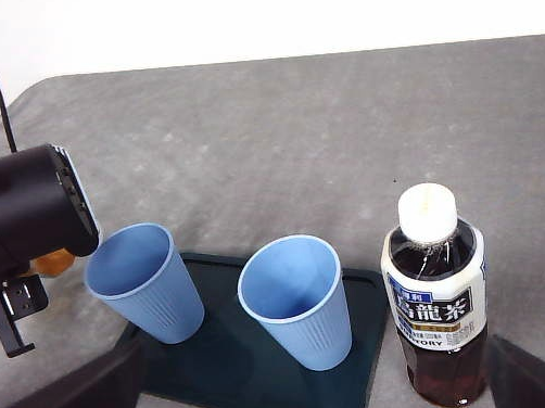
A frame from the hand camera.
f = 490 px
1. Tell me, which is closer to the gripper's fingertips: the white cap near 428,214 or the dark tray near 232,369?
the white cap
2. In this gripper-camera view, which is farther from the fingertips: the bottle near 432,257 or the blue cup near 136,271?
the blue cup
